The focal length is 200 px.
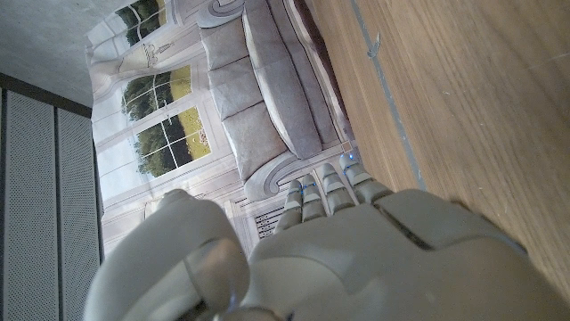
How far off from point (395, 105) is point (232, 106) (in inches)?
18.10

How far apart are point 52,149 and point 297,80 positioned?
1358 mm

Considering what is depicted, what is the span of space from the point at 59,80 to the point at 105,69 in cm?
66.5

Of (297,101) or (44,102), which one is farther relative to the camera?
(44,102)

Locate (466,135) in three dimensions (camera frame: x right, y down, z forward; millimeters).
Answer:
(157, -24, 168)

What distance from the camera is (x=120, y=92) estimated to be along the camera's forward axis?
2.300 ft

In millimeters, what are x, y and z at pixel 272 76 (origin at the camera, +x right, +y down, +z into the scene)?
(-27, -249, 598)

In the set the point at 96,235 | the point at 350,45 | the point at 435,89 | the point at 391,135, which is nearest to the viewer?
the point at 435,89

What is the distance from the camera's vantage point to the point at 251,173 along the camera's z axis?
0.58m

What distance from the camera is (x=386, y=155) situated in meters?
0.35

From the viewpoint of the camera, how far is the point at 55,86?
1113mm

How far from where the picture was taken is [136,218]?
62.9 cm

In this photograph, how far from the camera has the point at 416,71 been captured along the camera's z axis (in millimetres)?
211

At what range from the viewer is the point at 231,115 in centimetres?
60.4

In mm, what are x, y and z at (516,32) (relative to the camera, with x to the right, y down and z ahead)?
(134, -70, 113)

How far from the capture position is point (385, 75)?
281 mm

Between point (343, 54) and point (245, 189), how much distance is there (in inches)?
15.80

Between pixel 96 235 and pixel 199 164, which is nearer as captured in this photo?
pixel 199 164

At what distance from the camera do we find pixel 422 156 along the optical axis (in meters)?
0.24

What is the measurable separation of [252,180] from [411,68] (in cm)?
44.7

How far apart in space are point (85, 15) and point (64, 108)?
61.9cm

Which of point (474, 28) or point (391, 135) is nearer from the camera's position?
point (474, 28)

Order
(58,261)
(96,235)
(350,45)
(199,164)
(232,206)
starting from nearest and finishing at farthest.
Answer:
(350,45) < (232,206) < (199,164) < (58,261) < (96,235)
